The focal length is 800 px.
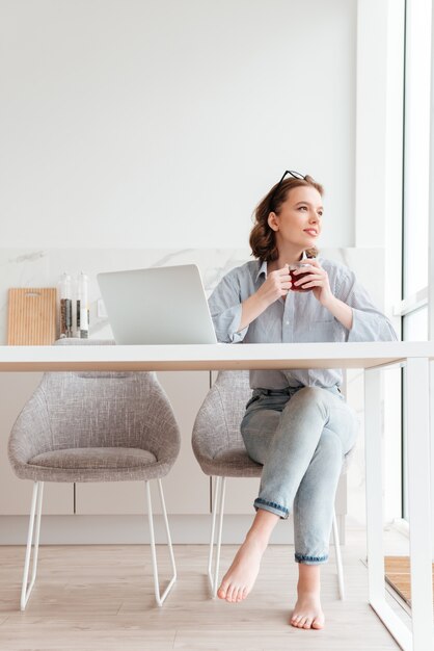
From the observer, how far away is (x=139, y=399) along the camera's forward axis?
2740 mm

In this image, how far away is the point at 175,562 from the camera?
283 cm

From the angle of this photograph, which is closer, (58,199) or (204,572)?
(204,572)

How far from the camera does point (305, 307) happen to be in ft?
7.56

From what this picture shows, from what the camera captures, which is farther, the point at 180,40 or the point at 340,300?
the point at 180,40

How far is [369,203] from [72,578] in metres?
2.40

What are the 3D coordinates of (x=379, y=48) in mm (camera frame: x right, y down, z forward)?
(828, -1409, 4059)

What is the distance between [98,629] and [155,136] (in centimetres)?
279

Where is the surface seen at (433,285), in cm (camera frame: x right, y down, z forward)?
(78, -14, 288)

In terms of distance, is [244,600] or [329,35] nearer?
[244,600]

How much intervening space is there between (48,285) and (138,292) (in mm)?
2392

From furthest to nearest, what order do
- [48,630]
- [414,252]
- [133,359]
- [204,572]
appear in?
[414,252] → [204,572] → [48,630] → [133,359]

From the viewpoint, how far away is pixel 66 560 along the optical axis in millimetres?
2887

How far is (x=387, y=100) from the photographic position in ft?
13.2

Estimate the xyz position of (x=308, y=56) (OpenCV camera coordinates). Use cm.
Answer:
(48, -141, 418)

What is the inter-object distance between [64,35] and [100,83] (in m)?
0.31

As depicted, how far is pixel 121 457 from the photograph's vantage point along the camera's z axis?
2.31 meters

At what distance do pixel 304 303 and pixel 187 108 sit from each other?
85.9 inches

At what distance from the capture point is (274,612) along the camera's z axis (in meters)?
2.13

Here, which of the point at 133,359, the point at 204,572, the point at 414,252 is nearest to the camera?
the point at 133,359

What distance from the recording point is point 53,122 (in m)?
4.14

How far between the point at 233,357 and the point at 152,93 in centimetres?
295

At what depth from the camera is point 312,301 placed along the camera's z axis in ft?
7.54
